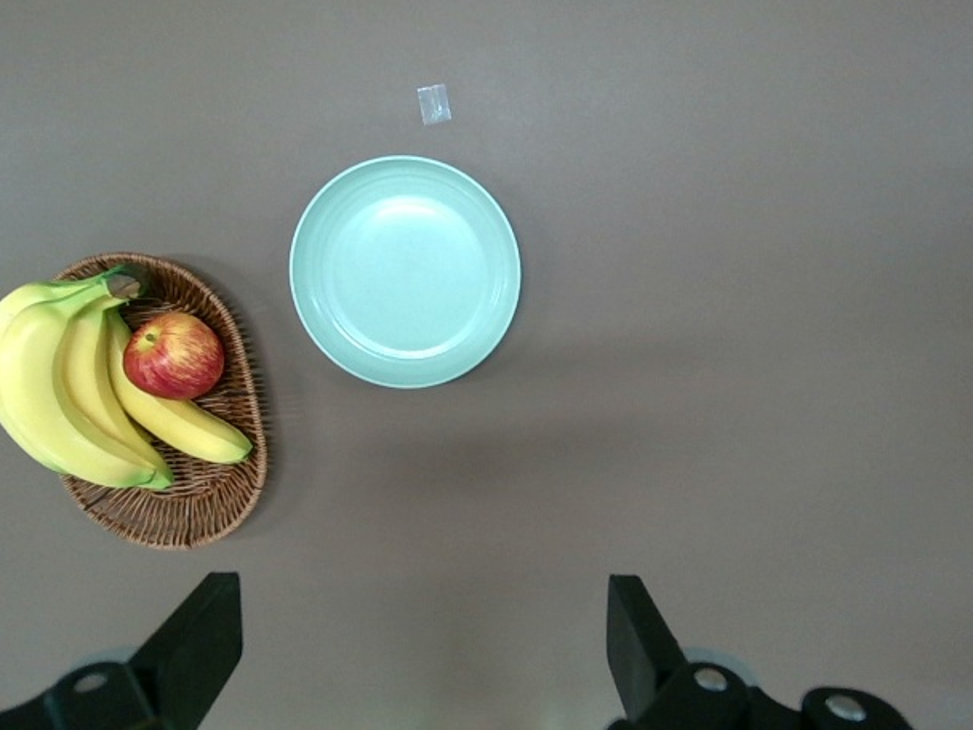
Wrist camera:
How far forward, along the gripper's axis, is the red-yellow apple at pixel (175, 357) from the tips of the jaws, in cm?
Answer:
34.4 cm
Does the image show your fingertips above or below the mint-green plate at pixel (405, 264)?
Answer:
below
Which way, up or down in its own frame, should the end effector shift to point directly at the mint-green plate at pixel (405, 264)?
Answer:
up
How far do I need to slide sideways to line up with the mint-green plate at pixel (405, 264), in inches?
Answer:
left: 1.7 in
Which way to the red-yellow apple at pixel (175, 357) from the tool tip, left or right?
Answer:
left
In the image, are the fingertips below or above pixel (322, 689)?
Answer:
above
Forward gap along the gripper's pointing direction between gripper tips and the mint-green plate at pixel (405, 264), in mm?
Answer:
390 mm
